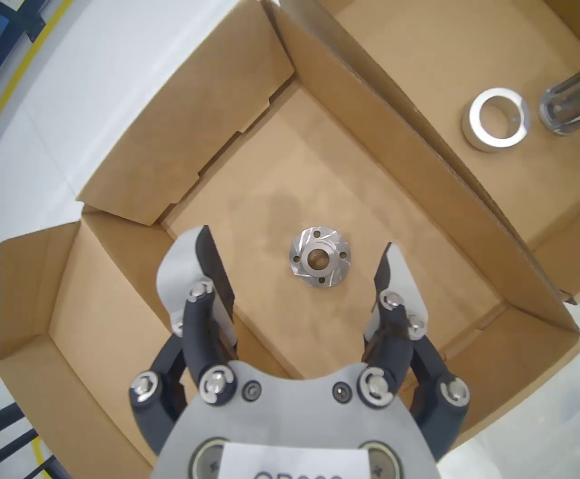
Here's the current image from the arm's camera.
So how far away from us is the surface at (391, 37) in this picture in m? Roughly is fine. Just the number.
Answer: 0.18
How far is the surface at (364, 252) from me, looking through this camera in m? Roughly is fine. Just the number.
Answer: 0.19
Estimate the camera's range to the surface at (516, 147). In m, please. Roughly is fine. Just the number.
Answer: 0.17
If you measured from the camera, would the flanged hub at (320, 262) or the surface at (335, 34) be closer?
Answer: surface at (335, 34)
